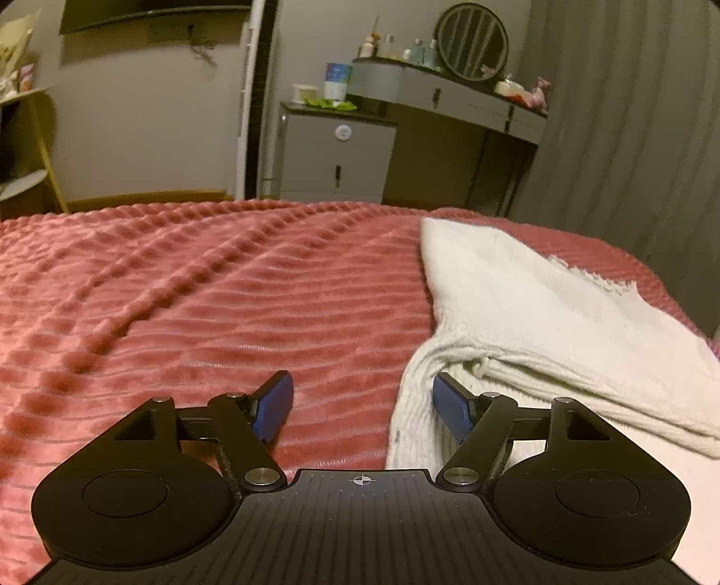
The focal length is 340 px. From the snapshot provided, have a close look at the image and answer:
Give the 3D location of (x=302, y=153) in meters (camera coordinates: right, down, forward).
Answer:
(-0.174, -0.470, 1.047)

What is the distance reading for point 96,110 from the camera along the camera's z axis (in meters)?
0.998

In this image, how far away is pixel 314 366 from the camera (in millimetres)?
161

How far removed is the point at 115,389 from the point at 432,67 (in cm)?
153.5

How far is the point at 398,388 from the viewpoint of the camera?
0.158 meters

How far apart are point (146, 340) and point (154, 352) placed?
11 millimetres

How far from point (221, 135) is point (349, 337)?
1435 mm

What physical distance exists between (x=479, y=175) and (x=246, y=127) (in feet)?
3.915

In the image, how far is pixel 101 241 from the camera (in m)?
0.205

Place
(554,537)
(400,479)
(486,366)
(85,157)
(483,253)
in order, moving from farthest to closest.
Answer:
1. (85,157)
2. (483,253)
3. (486,366)
4. (400,479)
5. (554,537)

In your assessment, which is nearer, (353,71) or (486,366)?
(486,366)

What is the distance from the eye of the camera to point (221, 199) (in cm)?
144.1

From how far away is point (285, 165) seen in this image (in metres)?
1.061

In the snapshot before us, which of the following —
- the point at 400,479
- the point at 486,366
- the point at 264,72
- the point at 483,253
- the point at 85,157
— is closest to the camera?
the point at 400,479

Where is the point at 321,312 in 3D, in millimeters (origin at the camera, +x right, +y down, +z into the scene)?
(-20, 11, 197)

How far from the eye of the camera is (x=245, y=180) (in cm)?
120.3

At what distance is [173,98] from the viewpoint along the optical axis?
111.2 centimetres

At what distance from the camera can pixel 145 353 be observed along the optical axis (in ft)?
0.460

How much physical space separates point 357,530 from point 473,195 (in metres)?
1.862

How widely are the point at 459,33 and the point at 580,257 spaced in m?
1.358

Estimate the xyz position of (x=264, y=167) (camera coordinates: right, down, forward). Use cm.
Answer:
(-38.6, -54.8, 134.1)

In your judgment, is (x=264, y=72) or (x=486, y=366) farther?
(x=264, y=72)

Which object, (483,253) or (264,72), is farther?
(264,72)
